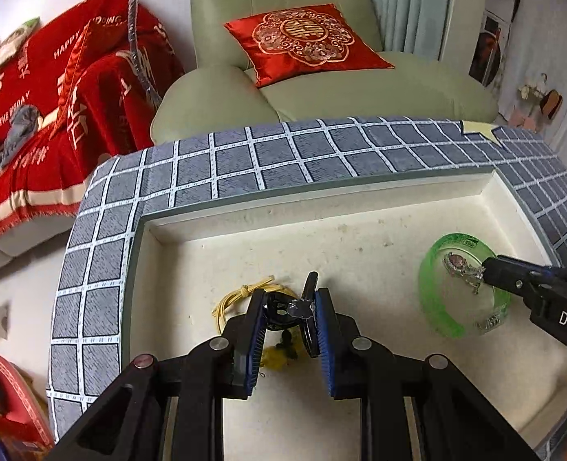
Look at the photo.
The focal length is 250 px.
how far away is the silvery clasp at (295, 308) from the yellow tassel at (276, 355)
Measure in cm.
3.0
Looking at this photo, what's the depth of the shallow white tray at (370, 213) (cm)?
17.5
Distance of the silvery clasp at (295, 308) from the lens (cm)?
11.3
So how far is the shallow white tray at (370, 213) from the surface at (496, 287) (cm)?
10.8
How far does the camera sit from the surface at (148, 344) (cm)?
11.7
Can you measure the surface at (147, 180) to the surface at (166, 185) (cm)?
2.6
